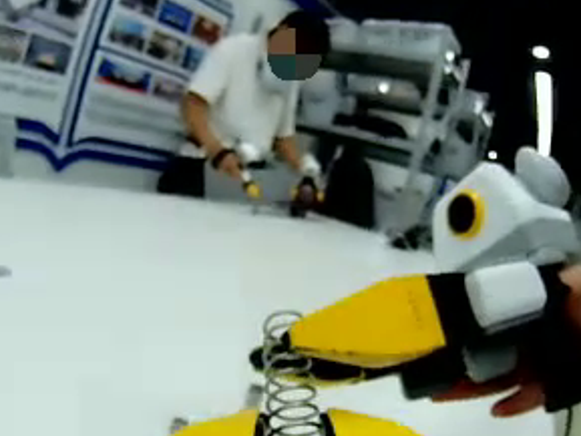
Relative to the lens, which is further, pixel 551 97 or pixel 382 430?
pixel 551 97

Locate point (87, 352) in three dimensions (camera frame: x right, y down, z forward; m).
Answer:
(-0.185, 0.124, 0.346)

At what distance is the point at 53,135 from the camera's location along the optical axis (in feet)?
6.69

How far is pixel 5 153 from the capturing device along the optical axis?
3.125 feet

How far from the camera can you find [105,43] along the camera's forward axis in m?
2.10

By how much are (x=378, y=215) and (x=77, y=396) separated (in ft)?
7.81

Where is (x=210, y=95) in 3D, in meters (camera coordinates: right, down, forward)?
(-0.302, -0.462, 1.540)

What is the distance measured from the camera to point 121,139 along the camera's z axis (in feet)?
7.93

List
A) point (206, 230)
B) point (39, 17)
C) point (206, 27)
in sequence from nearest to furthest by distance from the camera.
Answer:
point (206, 230) < point (39, 17) < point (206, 27)

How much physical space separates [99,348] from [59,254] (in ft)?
0.86

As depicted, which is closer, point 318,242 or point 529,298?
point 529,298

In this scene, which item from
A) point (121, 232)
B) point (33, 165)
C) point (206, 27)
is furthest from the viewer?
point (206, 27)

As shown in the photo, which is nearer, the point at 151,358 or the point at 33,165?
the point at 151,358

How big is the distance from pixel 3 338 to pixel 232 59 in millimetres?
1474

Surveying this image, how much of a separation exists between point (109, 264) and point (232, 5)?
8.758 ft

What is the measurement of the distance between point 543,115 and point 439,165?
101.18 inches

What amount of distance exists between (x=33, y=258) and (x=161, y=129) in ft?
7.46

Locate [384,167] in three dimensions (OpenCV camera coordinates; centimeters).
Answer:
(92.3, -48.9, 407.3)

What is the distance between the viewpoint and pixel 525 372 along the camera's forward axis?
0.589ft

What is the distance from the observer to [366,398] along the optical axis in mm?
407

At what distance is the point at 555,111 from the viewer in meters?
4.58

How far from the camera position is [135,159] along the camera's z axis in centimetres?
255.7

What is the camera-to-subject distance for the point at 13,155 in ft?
3.20
